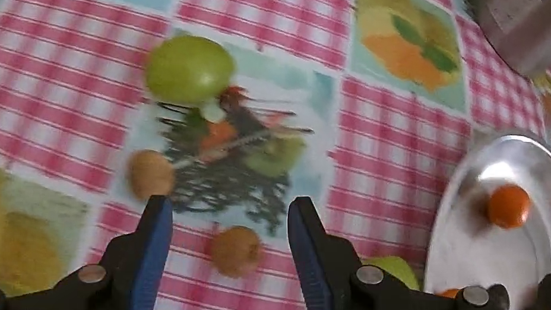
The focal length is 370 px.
How broad is the green apple?
=> 1.9 in
What's the z-distance of the green apple from the camera?
=> 7.5 in
Give me the direct distance from the green apple near column 190, row 69 to the checked tablecloth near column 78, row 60.
=> 3.1 in
